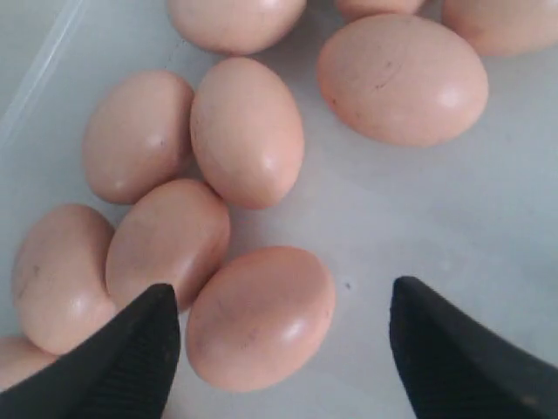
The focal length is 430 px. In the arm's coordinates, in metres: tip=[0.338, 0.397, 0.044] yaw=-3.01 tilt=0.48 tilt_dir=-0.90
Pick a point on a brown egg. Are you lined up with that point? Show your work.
Brown egg: at (260, 319)
Spot straight below the gripper: (294, 302)
Error right in the image ~ -0.010 m
Error up in the image ~ -0.006 m
Image right, in the arm's axes = (cos(yaw), sin(yaw)) = (cos(-3.01), sin(-3.01)) = (-0.991, -0.131)
Image up, in the arm's axes = (-sin(yaw), cos(yaw)) = (0.131, -0.991)
Move = error right * image right + error up * image up = -0.010 * (-0.991, -0.131) + (-0.006) * (0.131, -0.991) = (0.009, 0.007) m
New position = tip + move = (0.338, 0.397) + (0.009, 0.007) = (0.347, 0.404) m
Length of the move = sqrt(0.009**2 + 0.007**2) = 0.011 m
Lined up (within 0.02 m)? 0.011 < 0.02, so yes
